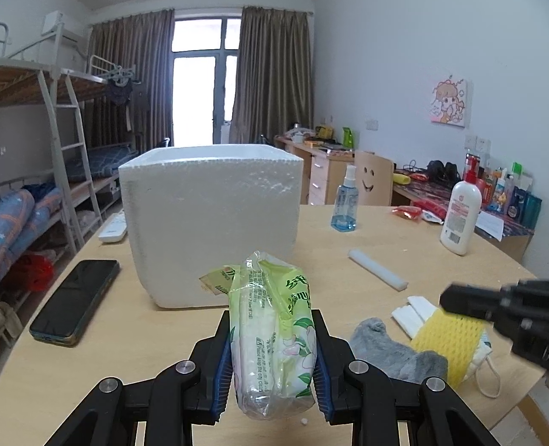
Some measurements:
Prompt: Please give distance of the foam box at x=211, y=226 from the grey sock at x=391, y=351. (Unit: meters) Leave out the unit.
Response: 0.205

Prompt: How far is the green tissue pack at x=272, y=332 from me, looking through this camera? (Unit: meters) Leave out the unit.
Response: 0.088

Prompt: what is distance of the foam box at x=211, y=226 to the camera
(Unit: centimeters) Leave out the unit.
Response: 24.3

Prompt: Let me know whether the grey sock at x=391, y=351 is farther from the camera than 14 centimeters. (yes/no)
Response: yes

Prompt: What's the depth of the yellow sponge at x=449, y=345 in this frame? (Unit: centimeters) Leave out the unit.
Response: 19.5

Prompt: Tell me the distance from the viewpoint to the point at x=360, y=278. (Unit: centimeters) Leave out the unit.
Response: 35.5

